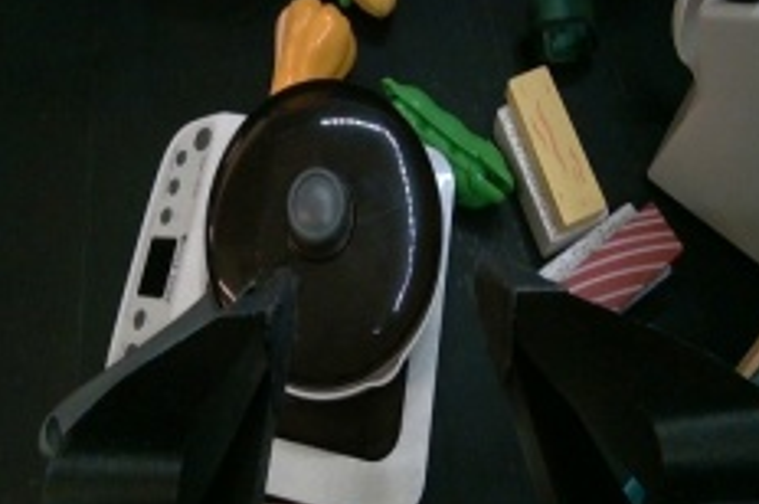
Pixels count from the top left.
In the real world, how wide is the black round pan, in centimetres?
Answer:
10.6 centimeters
